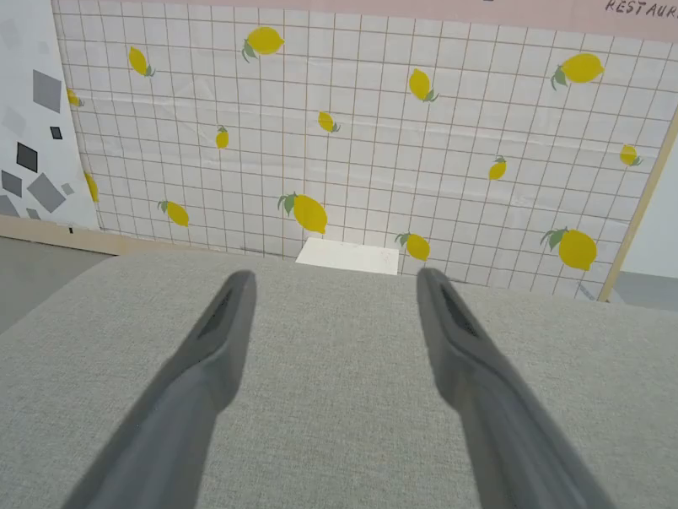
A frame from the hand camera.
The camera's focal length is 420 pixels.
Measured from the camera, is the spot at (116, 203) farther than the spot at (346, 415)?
yes
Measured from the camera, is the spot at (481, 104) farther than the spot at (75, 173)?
no
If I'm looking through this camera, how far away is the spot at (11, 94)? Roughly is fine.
35 in
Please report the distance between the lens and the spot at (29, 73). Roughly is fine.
34 in
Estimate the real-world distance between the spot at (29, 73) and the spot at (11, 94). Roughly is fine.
3 in
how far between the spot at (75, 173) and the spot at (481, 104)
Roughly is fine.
37 in
